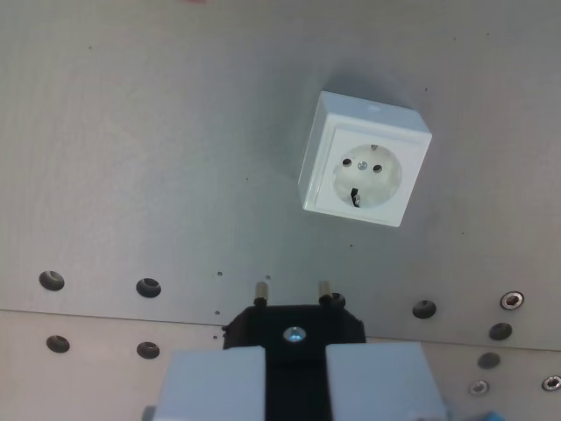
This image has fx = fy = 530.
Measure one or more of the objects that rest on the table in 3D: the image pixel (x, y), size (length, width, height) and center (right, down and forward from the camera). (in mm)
white power socket: [363, 160]; [62, 61, 52]; [47, -34, 323] mm

